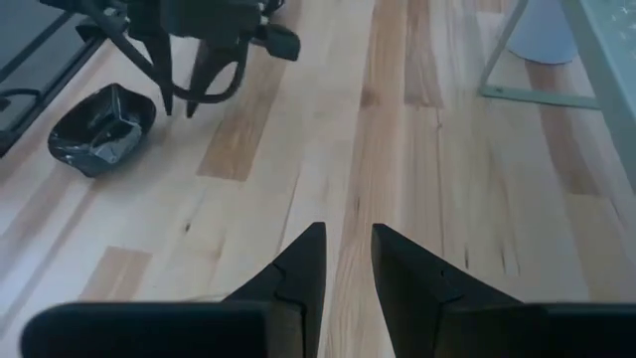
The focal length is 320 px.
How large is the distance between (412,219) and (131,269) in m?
0.217

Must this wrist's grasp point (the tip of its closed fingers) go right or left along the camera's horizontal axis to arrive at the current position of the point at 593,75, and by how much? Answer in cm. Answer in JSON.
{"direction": "right", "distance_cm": 11.9}

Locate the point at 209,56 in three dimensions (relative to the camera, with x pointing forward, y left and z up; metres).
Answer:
(0.267, 0.090, 0.103)

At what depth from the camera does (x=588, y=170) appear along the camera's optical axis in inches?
10.97

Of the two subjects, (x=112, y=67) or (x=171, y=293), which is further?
(x=112, y=67)

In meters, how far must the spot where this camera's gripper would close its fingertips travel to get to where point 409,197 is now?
0.171

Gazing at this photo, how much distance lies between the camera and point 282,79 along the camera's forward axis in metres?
0.352

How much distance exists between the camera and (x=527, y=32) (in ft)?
1.128

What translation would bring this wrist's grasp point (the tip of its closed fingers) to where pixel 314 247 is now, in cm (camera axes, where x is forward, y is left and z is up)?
(-2.4, 1.2, 0.1)

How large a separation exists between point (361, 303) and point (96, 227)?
8.48 inches

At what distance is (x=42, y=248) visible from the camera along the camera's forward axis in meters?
0.248

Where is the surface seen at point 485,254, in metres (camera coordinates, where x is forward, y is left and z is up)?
(0.240, -0.124, -0.054)

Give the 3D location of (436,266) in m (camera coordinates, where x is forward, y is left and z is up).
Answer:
(0.074, -0.027, -0.019)

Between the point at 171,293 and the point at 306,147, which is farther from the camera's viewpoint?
the point at 306,147

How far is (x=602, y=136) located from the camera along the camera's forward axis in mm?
298

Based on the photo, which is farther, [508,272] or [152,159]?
[152,159]

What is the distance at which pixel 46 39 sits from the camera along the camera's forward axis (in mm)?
400

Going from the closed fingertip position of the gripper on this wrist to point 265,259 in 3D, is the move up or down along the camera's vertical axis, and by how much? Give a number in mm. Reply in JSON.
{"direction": "down", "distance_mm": 39}

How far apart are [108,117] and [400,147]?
0.271m

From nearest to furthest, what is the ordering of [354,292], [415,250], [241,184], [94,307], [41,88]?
[94,307] < [415,250] < [354,292] < [241,184] < [41,88]

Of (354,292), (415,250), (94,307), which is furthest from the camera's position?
(354,292)

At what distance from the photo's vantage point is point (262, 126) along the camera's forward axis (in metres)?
0.314

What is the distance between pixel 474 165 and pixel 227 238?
21.9 cm

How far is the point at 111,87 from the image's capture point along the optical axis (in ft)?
1.030

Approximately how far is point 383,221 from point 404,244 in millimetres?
171

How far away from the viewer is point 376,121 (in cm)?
31.5
